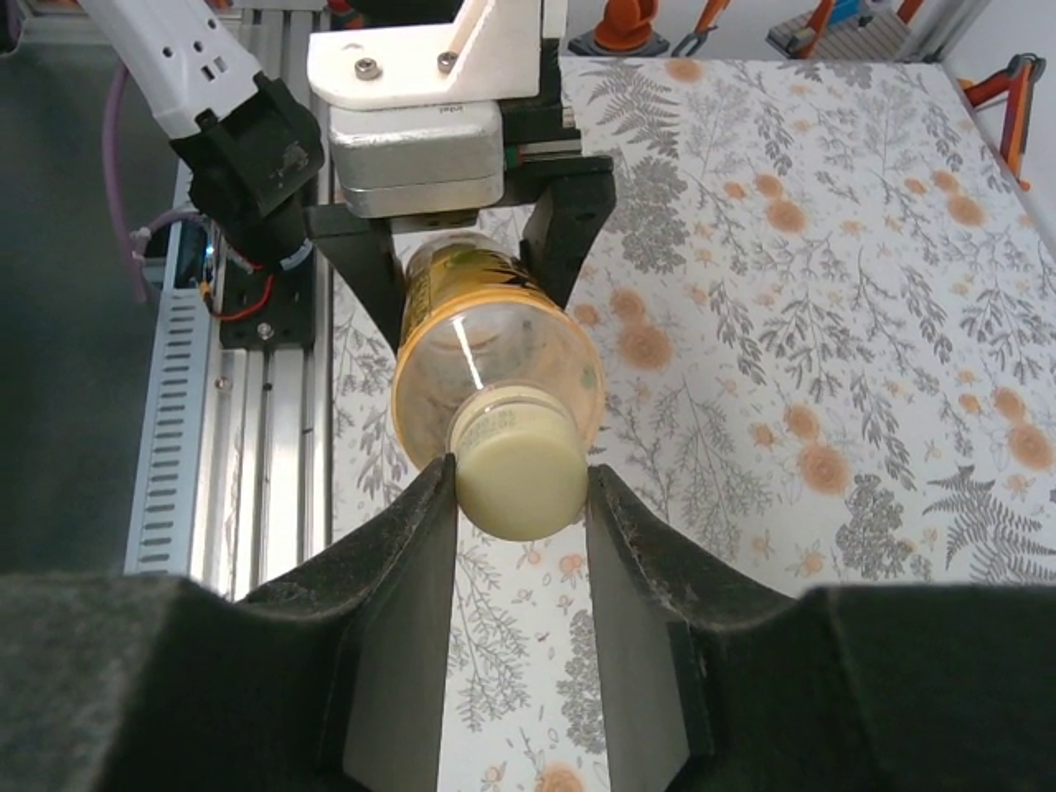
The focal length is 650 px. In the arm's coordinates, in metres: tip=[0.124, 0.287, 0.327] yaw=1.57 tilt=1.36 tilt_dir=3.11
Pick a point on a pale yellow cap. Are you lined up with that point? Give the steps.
Pale yellow cap: at (518, 471)
Spot straight below the gripper: (523, 476)
Error right in the picture ≈ -0.002 m
Error up in the picture ≈ -0.002 m
Picture right, in the arm's axes = (cos(yaw), sin(yaw)) = (cos(1.57), sin(1.57)) = (0.001, 1.000)
Picture up, in the arm's axes = (-sin(yaw), cos(yaw)) = (-1.000, 0.001)
Move = error right × picture right + error up × picture up = -0.002 × (0.001, 1.000) + (-0.002) × (-1.000, 0.001) = (0.002, -0.002) m
Target = tip + move = (0.124, 0.287) + (0.002, -0.002) = (0.126, 0.285) m
Distance to move = √(0.002² + (-0.002)²) = 0.003 m
Lined up (within 0.02 m)? 0.003 < 0.02, so yes
